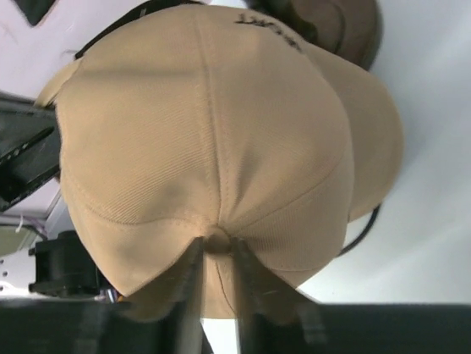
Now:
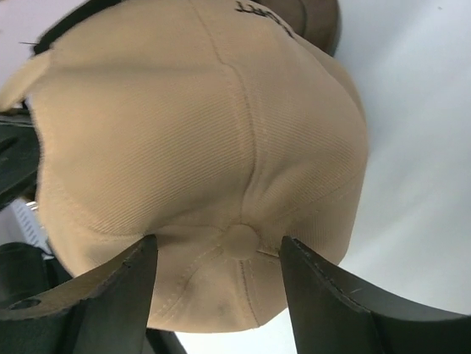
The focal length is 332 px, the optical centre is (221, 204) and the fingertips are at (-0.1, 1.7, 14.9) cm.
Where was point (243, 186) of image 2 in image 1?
[211, 184]
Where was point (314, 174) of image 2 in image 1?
[281, 176]
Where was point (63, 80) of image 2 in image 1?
[80, 83]
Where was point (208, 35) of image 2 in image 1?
[200, 44]
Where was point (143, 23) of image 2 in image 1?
[150, 37]
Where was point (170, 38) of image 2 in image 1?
[167, 49]
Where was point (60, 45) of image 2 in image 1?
[89, 53]
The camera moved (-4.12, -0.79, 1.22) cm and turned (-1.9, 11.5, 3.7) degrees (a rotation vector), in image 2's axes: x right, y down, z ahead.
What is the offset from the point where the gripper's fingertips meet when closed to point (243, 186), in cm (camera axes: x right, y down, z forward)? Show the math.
Same point in image 1: (211, 184)
Lens distortion: small
Corrected for the turn = (211, 184) rotated by (1.9, -11.5, -3.7) degrees = (141, 175)
Shift in x = 141 − 243 = -102 px
Pixels from centre = 141 − 221 = -80 px
Depth = (focal length × move right − pixels from centre × move ahead) ÷ shift = (332 × (-4.12) − (-80) × 1.22) ÷ (-102) = (-1367.84 − (-97.6)) ÷ (-102) = -1270.24 ÷ (-102) = 12.5 cm
Right of the camera = (x − centre x) × depth ÷ focal length = (243 − 221) × 12.5 ÷ 332 = 0.8 cm
Down from the camera = (y − centre y) × depth ÷ focal length = (186 − 204) × 12.5 ÷ 332 = -0.7 cm
From the fingertips = (right, down, depth) − fingertips = (0.8, -0.7, 12.5) − (-0.1, 1.7, 14.9) = (0.9, -2.4, -2.4) cm
Would the fingertips close on that exact spot? no
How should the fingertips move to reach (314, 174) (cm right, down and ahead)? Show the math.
Same point in image 1: (281, 176)
Lens distortion: small
Corrected for the turn = (281, 176) rotated by (1.9, -11.5, -3.7) degrees = (212, 164)
Shift in x = 212 − 314 = -102 px
Pixels from centre = 212 − 221 = -9 px
Depth = (focal length × move right − pixels from centre × move ahead) ÷ shift = (332 × (-4.12) − (-9) × 1.22) ÷ (-102) = (-1367.84 − (-10.98)) ÷ (-102) = -1356.86 ÷ (-102) = 13.3 cm
Right of the camera = (x − centre x) × depth ÷ focal length = (314 − 221) × 13.3 ÷ 332 = 3.7 cm
Down from the camera = (y − centre y) × depth ÷ focal length = (174 − 204) × 13.3 ÷ 332 = -1.2 cm
From the fingertips = (right, down, depth) − fingertips = (3.7, -1.2, 13.3) − (-0.1, 1.7, 14.9) = (3.8, -2.9, -1.6) cm
Would the fingertips close on that exact spot? no
